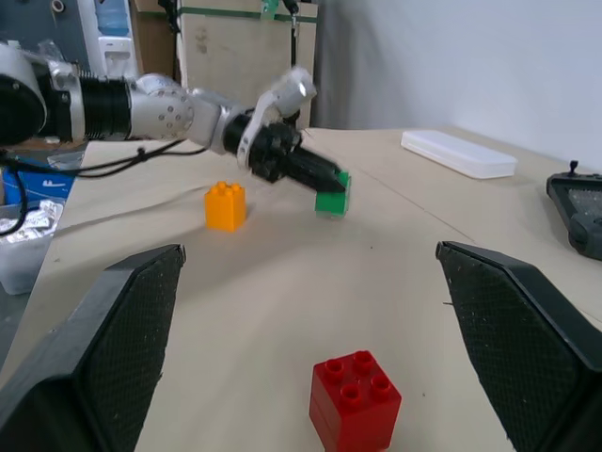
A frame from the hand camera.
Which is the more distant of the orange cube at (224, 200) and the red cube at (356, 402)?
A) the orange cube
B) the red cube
A)
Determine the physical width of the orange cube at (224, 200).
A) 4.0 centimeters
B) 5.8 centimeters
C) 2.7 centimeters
A)
